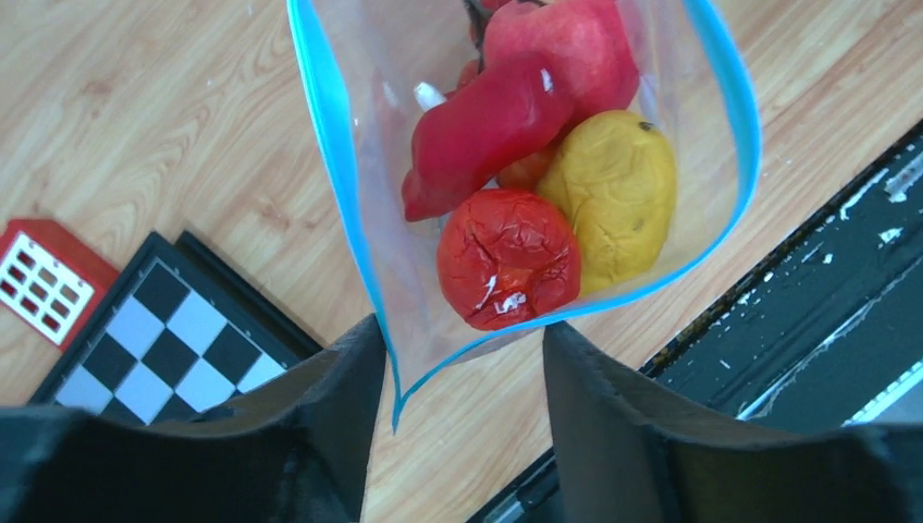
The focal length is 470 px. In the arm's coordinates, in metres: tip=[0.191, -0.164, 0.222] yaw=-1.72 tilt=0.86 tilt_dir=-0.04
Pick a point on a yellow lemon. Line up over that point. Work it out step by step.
Yellow lemon: pixel (606, 182)
Spot straight below the gripper: (476, 308)
Error right in the image ≈ 0.050 m
Error up in the image ≈ 0.050 m
Image right, in the arm's axes = (cos(yaw), sin(yaw)) = (cos(-1.72), sin(-1.72)) = (-0.149, -0.989)
Image up, in the arm's axes = (-sin(yaw), cos(yaw)) = (0.989, -0.149)
Move = error right · image right + error up · image up = 0.050 · (-0.149, -0.989) + 0.050 · (0.989, -0.149) = (0.042, -0.057) m
Goal = tip + move = (0.191, -0.164) + (0.042, -0.057) = (0.233, -0.221) m
Length of the move = √(0.042² + (-0.057)²) = 0.071 m
Already lined up (within 0.02 m)? 0.071 ≥ 0.02, so no
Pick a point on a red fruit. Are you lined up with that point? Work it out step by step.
Red fruit: pixel (507, 251)
Spot straight below the gripper: (476, 308)
Error right in the image ≈ 0.012 m
Error up in the image ≈ 0.022 m
Image right, in the arm's axes = (cos(yaw), sin(yaw)) = (cos(-1.72), sin(-1.72)) = (-0.149, -0.989)
Image up, in the arm's axes = (-sin(yaw), cos(yaw)) = (0.989, -0.149)
Move = error right · image right + error up · image up = 0.012 · (-0.149, -0.989) + 0.022 · (0.989, -0.149) = (0.020, -0.015) m
Goal = tip + move = (0.191, -0.164) + (0.020, -0.015) = (0.211, -0.179) m
Length of the move = √(0.020² + (-0.015)²) = 0.025 m
Lined up (within 0.02 m)? 0.025 ≥ 0.02, so no
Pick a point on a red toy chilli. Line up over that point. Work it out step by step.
Red toy chilli: pixel (504, 114)
Spot straight below the gripper: (476, 308)
Error right in the image ≈ 0.010 m
Error up in the image ≈ 0.074 m
Image right, in the arm's axes = (cos(yaw), sin(yaw)) = (cos(-1.72), sin(-1.72)) = (-0.149, -0.989)
Image up, in the arm's axes = (-sin(yaw), cos(yaw)) = (0.989, -0.149)
Move = error right · image right + error up · image up = 0.010 · (-0.149, -0.989) + 0.074 · (0.989, -0.149) = (0.072, -0.021) m
Goal = tip + move = (0.191, -0.164) + (0.072, -0.021) = (0.263, -0.185) m
Length of the move = √(0.072² + (-0.021)²) = 0.075 m
Already lined up (within 0.02 m)? 0.075 ≥ 0.02, so no
